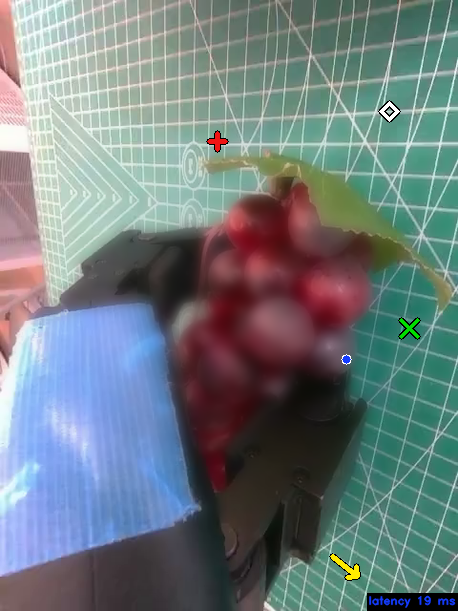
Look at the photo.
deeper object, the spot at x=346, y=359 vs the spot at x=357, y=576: The spot at x=357, y=576.
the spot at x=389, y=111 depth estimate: 12.0 centimetres.
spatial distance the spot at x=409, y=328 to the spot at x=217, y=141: 11.6 centimetres.
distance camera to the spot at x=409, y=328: 13.2 centimetres.
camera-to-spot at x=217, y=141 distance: 17.1 centimetres.
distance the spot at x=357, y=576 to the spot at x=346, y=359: 13.2 centimetres.
